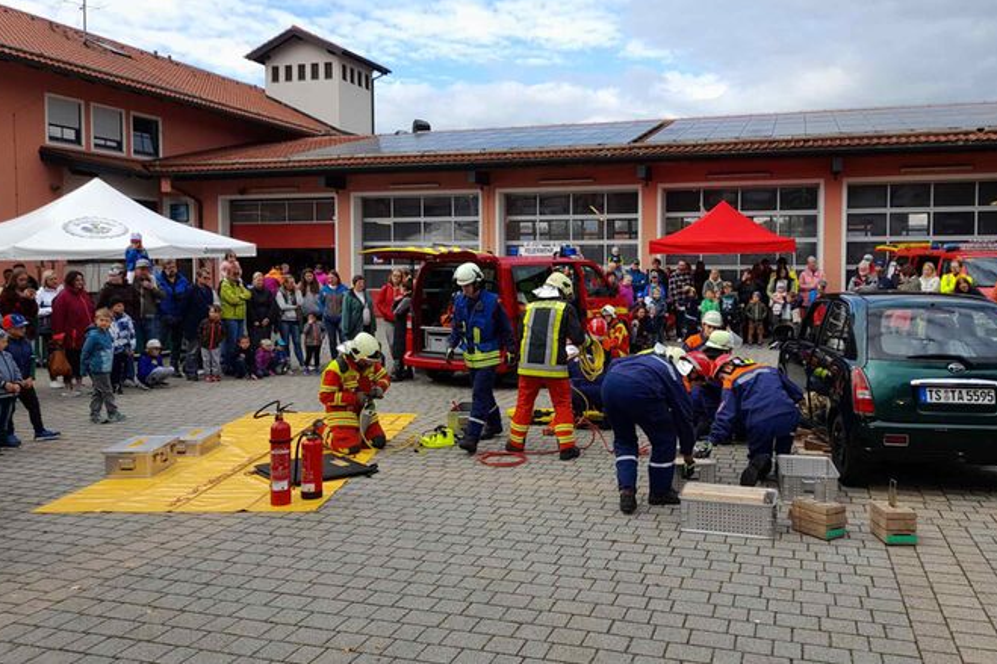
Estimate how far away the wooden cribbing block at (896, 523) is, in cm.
530.1
